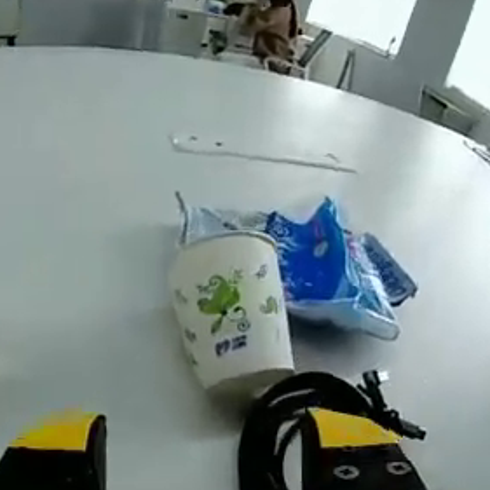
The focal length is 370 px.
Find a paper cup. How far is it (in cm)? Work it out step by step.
Location: (225, 285)
Edge pixels: (180, 324), (283, 304)
Apparent size = sqrt((283 - 180)^2 + (324 - 304)^2) = 105 px
Real size: about 5.8 cm
Distance from the camera = focal length * real size / apparent size = 370 * 5.8 / 105 = 20.4 cm
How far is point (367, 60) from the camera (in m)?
1.302
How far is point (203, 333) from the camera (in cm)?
19.1
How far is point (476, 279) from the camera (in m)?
0.384
